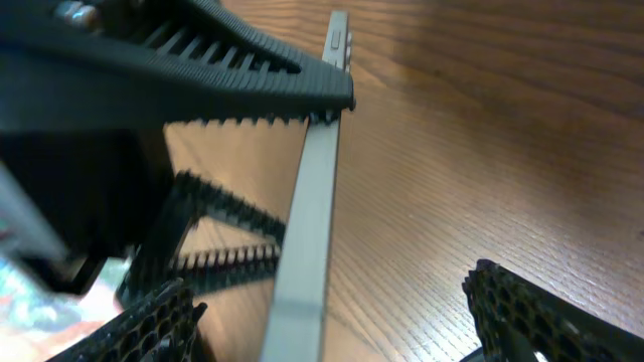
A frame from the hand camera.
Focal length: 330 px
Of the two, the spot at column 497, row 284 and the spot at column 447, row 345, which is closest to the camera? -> spot at column 497, row 284
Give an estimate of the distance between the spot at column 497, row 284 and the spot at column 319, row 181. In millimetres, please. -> 51
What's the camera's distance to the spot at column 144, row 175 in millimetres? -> 129
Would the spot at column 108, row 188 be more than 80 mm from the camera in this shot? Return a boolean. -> True
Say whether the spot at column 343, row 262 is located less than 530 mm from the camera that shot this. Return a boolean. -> True
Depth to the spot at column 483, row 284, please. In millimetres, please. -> 80
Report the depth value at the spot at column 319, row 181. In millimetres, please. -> 70
